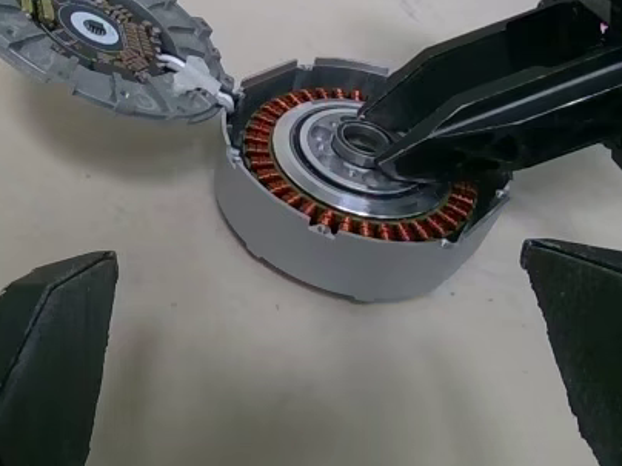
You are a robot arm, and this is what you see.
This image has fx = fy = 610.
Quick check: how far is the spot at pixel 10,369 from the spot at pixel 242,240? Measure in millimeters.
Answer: ~119 mm
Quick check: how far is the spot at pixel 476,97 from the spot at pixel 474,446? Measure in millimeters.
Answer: ~90 mm
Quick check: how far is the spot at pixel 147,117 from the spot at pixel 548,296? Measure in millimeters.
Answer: ~103 mm
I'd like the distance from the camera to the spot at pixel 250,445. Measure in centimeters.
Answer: ~14.2 cm
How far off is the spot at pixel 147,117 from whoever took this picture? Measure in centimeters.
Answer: ~15.2 cm
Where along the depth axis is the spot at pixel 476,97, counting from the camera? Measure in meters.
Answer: ~0.165 m
